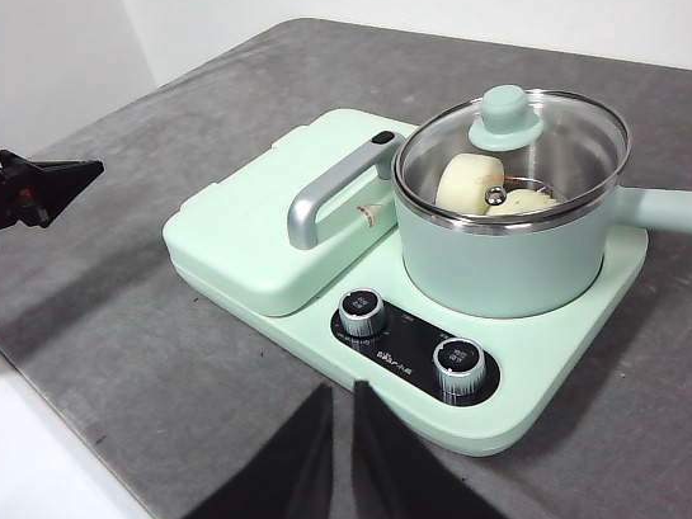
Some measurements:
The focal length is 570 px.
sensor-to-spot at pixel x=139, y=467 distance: 43.4 centimetres.
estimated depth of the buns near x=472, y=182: 42.8 centimetres.
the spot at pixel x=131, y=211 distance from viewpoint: 70.7 centimetres.
